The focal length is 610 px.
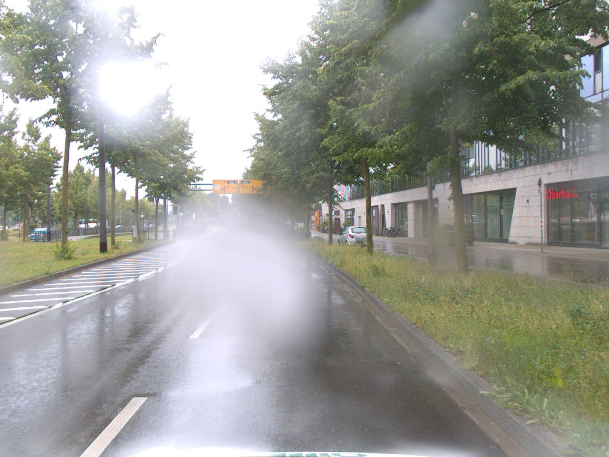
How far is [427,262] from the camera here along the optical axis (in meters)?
16.9

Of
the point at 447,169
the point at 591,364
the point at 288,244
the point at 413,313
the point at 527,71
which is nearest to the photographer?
the point at 591,364

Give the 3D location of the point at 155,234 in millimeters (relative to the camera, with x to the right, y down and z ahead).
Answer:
(-12984, 493, 53319)

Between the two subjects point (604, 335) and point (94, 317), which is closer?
point (604, 335)

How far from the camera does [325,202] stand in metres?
35.4

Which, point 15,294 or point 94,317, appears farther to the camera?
point 15,294

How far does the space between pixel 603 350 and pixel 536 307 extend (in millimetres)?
2945

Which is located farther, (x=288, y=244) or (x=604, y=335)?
(x=288, y=244)

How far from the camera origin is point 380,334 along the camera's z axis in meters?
9.04

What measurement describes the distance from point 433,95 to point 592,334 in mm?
9687

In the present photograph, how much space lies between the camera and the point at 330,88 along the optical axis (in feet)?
79.3

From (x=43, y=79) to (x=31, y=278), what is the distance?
1140 centimetres

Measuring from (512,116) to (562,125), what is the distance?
2.23m

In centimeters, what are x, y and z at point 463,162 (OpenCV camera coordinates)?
(378, -150, 1481)

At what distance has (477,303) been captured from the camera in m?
8.93

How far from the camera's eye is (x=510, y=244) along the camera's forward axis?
1428 inches

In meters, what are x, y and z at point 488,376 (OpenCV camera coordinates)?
(1.78, 1.36, 6.00)

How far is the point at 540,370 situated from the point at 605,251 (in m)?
24.4

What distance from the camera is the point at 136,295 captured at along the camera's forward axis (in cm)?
5005

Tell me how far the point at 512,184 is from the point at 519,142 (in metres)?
28.6

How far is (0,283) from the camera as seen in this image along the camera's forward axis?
47.1ft

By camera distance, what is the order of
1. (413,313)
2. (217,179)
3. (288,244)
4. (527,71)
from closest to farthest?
(413,313)
(527,71)
(288,244)
(217,179)

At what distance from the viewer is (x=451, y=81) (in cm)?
1570
